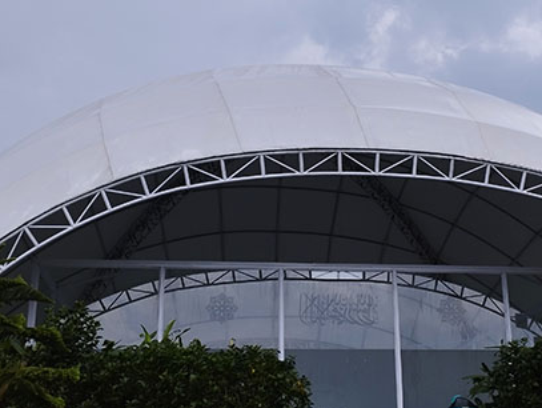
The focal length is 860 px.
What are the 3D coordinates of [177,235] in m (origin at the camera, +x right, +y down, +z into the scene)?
(-2.11, 0.72, 19.84)

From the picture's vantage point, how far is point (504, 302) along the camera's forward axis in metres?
16.3

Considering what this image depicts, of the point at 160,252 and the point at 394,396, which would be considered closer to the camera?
the point at 394,396

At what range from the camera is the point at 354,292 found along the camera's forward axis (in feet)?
52.9

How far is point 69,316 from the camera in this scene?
10577 mm

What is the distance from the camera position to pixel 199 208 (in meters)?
19.1

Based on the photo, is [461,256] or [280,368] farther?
[461,256]

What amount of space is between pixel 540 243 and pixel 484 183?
5514 millimetres

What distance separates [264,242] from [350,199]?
254cm

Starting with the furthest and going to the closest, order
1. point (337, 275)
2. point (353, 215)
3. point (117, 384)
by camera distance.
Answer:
point (353, 215) → point (337, 275) → point (117, 384)

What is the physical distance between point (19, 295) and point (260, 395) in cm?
442

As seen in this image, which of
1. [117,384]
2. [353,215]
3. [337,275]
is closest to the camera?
[117,384]

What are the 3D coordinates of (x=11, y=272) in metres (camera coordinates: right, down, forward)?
(-4.25, 1.13, 14.51)

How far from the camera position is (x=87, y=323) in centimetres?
1056

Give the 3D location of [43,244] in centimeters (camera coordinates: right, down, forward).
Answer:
(-326, 59, 1265)

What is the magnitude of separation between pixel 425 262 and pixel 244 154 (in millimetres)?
8421

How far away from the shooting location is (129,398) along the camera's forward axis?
32.1 feet

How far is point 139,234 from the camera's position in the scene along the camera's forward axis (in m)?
18.8

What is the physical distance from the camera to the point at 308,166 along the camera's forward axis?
45.8 ft

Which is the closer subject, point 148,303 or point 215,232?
point 148,303

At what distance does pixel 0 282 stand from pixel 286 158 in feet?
27.4

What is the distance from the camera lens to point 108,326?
17.1 meters

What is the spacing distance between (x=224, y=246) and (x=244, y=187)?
2.19 m
